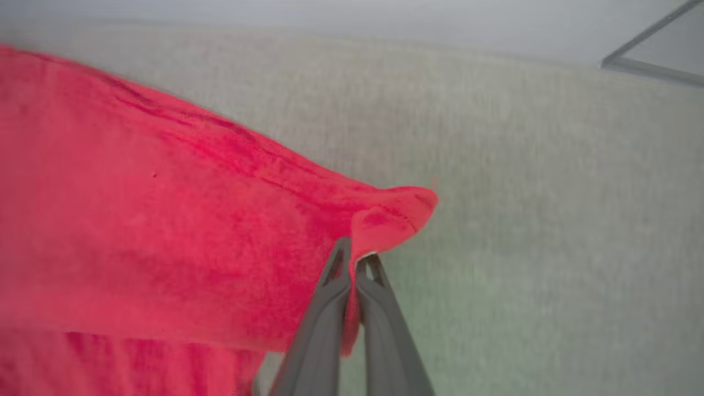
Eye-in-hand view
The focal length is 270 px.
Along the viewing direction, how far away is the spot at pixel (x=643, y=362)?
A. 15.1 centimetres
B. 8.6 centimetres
A. 15.1 centimetres
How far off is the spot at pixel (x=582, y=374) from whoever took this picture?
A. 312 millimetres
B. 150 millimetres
B. 150 millimetres
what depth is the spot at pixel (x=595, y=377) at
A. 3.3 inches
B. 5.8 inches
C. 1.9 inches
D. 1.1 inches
B. 5.8 inches
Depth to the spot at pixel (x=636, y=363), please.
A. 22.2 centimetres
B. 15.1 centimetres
B. 15.1 centimetres
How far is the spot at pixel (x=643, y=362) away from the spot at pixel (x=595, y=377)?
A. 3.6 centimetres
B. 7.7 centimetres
A. 3.6 centimetres
